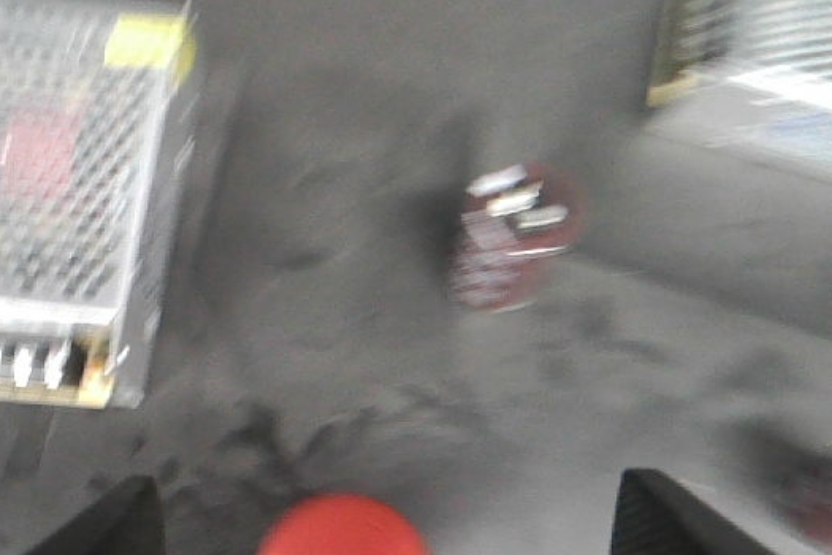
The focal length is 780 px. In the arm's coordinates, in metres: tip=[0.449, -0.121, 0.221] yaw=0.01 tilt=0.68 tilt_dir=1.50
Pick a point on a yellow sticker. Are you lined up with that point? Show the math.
Yellow sticker: pixel (149, 45)
Spot straight below the gripper: (368, 538)
Error right in the picture ≈ -0.072 m
Error up in the picture ≈ 0.160 m
Picture right, in the arm's axes = (cos(yaw), sin(yaw)) = (cos(0.01), sin(0.01)) = (1.000, 0.010)
Picture up, in the arm's axes = (-sin(yaw), cos(yaw)) = (-0.010, 1.000)
Move = error right × picture right + error up × picture up = -0.072 × (1.000, 0.010) + 0.160 × (-0.010, 1.000) = (-0.074, 0.159) m
Goal = tip + move = (0.449, -0.121) + (-0.074, 0.159) = (0.375, 0.038) m
Distance to move = √((-0.074)² + 0.159²) = 0.175 m
Lined up (within 0.02 m)? 0.175 ≥ 0.02, so no
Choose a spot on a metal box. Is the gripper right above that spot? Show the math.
Metal box: pixel (45, 191)
Spot straight below the gripper: (368, 538)
Error right in the picture ≈ -0.099 m
Error up in the picture ≈ 0.104 m
Picture right, in the arm's axes = (cos(yaw), sin(yaw)) = (cos(0.01), sin(0.01)) = (1.000, 0.010)
Picture up, in the arm's axes = (-sin(yaw), cos(yaw)) = (-0.010, 1.000)
Move = error right × picture right + error up × picture up = -0.099 × (1.000, 0.010) + 0.104 × (-0.010, 1.000) = (-0.100, 0.103) m
Goal = tip + move = (0.449, -0.121) + (-0.100, 0.103) = (0.349, -0.018) m
Distance to move = √((-0.100)² + 0.103²) = 0.144 m
Lined up (within 0.02 m)? 0.144 ≥ 0.02, so no
